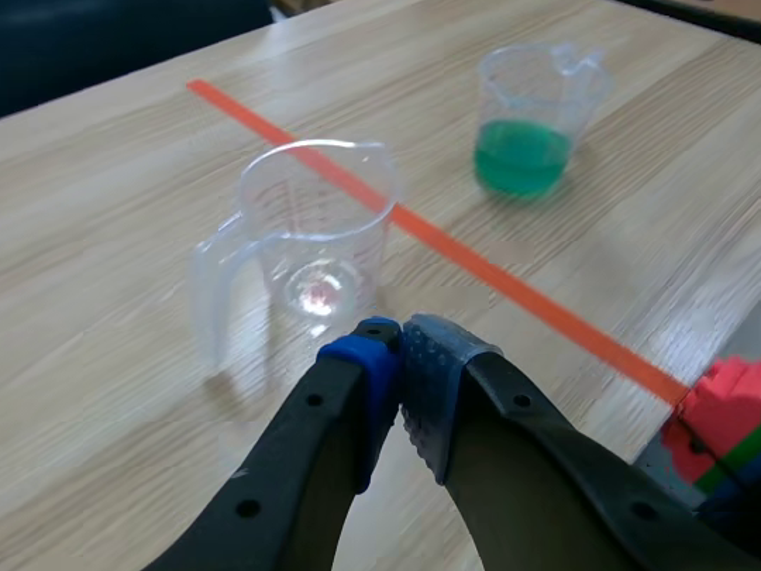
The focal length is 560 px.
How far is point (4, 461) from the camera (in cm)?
29.3
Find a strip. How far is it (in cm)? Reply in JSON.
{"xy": [515, 288], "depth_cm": 38.0}
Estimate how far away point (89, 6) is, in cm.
60.9
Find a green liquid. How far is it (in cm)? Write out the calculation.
Pixel: (520, 157)
Edges: (475, 151), (567, 162)
Apparent span = sqrt((567 - 475)^2 + (162 - 151)^2) = 93 px
Real span: about 7.2 cm
Depth = focal length * real span / apparent span = 560 * 7.2 / 93 = 43.4 cm
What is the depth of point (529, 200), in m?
0.443
